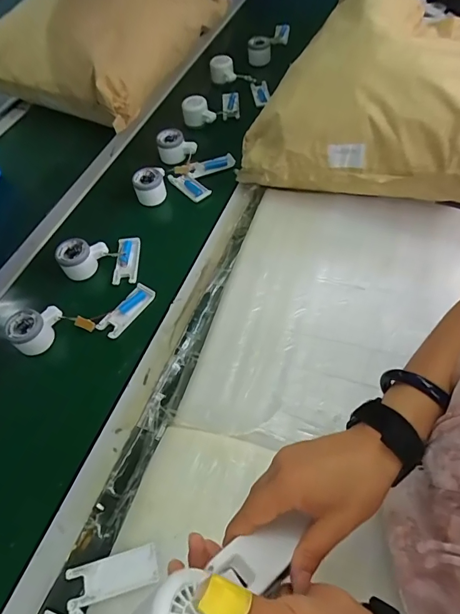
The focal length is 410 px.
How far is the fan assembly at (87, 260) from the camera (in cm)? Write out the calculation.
Endpoints: (54, 258), (139, 257)
Physical span: about 15.1 cm
Span in the image = sqrt((139 - 54)^2 + (258 - 257)^2) = 85 px
Depth = focal length * physical span / span in the image = 410 * 15.1 / 85 = 72.8 cm
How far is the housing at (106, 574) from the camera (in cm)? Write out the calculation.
Endpoints: (67, 603), (158, 573)
Physical span: about 10.9 cm
Span in the image = sqrt((158 - 67)^2 + (603 - 573)^2) = 96 px
Depth = focal length * physical span / span in the image = 410 * 10.9 / 96 = 46.6 cm
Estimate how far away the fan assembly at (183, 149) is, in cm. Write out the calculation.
Endpoints: (158, 133), (232, 168)
Physical span: about 17.0 cm
Span in the image = sqrt((232 - 158)^2 + (168 - 133)^2) = 82 px
Depth = focal length * physical span / span in the image = 410 * 17.0 / 82 = 85.0 cm
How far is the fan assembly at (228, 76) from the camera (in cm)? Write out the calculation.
Endpoints: (209, 62), (270, 96)
Physical span: about 17.2 cm
Span in the image = sqrt((270 - 209)^2 + (96 - 62)^2) = 70 px
Depth = focal length * physical span / span in the image = 410 * 17.2 / 70 = 100.7 cm
